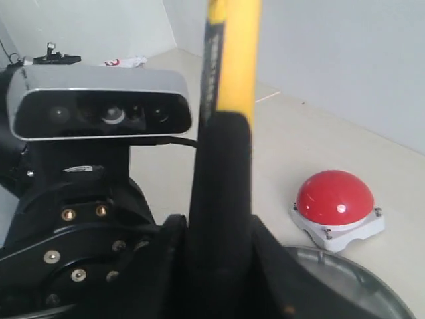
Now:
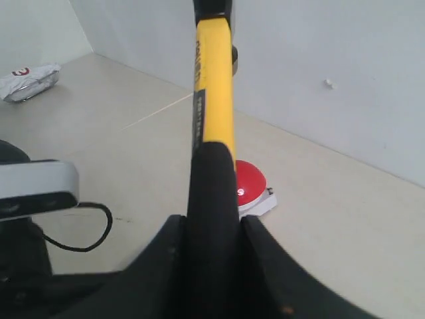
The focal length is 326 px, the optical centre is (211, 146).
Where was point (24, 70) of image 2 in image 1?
[115, 61]
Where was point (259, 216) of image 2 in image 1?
[361, 240]
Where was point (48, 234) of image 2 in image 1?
hidden
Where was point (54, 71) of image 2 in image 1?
[141, 63]
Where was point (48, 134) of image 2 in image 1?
hidden
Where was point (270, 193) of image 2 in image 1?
[378, 214]
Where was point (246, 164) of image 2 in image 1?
[349, 176]
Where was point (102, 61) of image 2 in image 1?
[185, 56]
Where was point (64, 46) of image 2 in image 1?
[151, 40]
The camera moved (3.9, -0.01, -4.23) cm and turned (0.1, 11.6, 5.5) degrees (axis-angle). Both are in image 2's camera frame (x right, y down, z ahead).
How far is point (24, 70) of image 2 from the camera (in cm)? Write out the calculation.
Same point in image 1: (115, 61)
Lens distortion: small
With the camera's turn undone = (115, 61) rotated by (-0.1, -11.6, -5.5) degrees = (29, 68)
Parallax in x = 29 - 24 = 5 px, too small to triangulate
Depth ~ 159.2 cm
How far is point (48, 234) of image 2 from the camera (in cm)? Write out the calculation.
Same point in image 1: hidden, so can't triangulate
Depth ~ 59.5 cm
